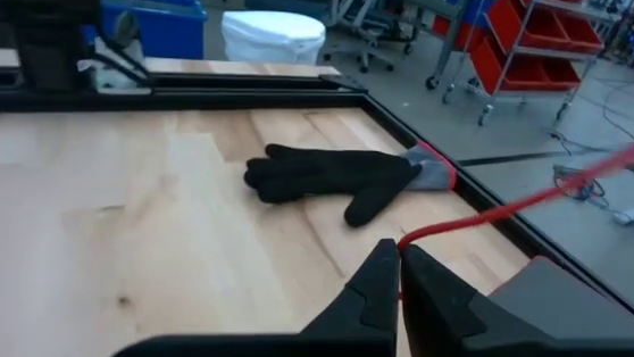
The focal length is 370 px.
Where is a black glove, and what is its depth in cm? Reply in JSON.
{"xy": [335, 174], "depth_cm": 36.5}
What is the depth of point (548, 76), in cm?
314.3
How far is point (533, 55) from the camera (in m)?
2.865
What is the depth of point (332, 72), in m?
0.657
